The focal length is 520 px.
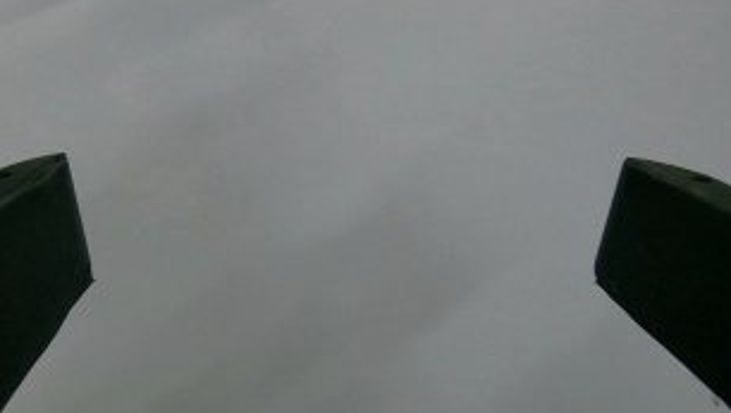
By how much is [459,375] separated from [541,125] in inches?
4.05

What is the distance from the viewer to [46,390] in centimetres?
13.8

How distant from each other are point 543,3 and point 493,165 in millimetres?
91

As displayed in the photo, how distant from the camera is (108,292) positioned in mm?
153

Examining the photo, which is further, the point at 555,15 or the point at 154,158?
the point at 555,15

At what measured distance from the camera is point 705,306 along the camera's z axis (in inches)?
3.01

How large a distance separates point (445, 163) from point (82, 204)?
127 mm

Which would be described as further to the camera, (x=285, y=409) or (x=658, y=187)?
(x=285, y=409)

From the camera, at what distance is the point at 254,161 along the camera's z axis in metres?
0.181

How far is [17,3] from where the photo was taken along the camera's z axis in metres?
0.197

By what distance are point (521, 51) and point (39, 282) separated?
203 millimetres

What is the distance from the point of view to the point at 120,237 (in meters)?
0.161

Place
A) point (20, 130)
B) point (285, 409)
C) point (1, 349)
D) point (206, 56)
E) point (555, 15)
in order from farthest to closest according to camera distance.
point (555, 15) > point (206, 56) > point (20, 130) > point (285, 409) > point (1, 349)

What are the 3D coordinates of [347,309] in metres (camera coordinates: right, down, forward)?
(-0.006, 0.032, 0.163)

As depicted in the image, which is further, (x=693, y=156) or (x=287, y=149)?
(x=693, y=156)

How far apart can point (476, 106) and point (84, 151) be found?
0.146m

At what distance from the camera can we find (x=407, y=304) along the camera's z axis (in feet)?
0.547

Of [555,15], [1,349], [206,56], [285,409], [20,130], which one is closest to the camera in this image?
[1,349]

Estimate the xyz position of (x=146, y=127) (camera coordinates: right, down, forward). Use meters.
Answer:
(-0.079, -0.028, 0.181)

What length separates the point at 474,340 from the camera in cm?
16.5

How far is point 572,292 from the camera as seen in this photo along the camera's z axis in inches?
6.99

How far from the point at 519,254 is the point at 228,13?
147 millimetres

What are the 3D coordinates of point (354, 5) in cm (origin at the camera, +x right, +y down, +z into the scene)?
(-0.5, -8.4, 22.2)
